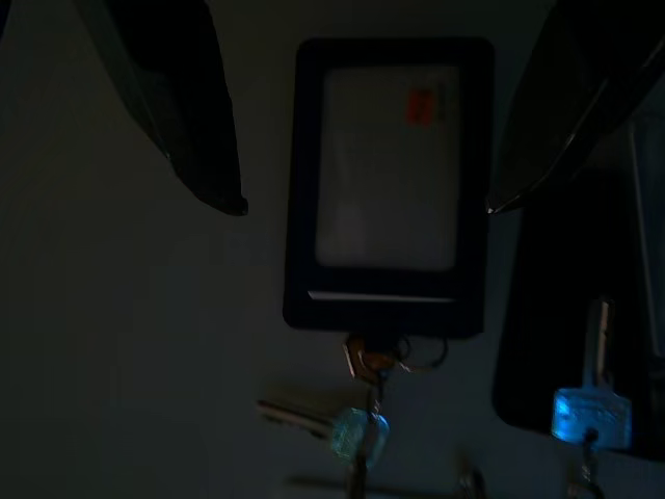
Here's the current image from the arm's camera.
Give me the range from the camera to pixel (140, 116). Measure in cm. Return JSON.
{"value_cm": 7.3}
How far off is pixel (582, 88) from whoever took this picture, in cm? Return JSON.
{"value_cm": 6.7}
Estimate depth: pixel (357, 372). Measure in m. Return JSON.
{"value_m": 0.149}
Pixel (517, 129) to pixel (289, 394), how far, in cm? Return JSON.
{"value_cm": 11.3}
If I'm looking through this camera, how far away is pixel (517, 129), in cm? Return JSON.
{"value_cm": 8.8}
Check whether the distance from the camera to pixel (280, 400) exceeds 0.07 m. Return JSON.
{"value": true}
